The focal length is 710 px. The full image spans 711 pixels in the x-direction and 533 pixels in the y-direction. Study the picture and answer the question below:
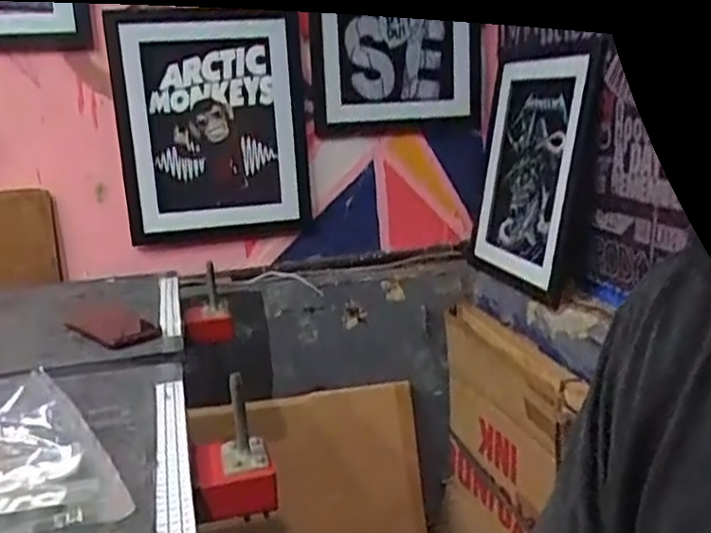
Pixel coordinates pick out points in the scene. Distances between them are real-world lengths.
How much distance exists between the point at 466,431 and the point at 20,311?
41.05 inches

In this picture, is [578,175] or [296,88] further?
[296,88]

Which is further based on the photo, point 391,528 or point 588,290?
point 391,528

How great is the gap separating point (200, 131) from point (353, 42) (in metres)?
0.420

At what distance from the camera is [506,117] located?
5.550ft

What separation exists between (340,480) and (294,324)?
0.403 meters

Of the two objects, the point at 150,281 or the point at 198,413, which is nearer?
the point at 150,281

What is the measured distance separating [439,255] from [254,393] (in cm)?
58.7

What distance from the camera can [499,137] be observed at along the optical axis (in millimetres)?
1722

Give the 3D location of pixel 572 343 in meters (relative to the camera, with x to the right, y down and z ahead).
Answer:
(0.412, 0.147, 1.356)

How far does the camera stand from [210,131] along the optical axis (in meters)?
1.637

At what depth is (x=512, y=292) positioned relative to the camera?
1621 millimetres

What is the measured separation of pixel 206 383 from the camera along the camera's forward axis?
1645 millimetres

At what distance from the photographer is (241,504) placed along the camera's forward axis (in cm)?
64.5

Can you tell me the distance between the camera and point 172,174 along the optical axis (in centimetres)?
171.3

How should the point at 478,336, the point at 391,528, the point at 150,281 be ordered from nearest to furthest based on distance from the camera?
the point at 150,281 → the point at 478,336 → the point at 391,528

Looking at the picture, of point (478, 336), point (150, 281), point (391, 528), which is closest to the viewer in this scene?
point (150, 281)

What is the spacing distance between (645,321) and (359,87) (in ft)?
5.052

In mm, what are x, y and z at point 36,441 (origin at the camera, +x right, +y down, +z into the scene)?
(-305, 167, 683)

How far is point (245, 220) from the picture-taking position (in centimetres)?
175.8

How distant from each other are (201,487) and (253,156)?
1157 mm

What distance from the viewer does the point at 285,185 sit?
1.791 m

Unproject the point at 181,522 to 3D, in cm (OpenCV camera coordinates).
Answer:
(-13.6, 20.0, 55.8)
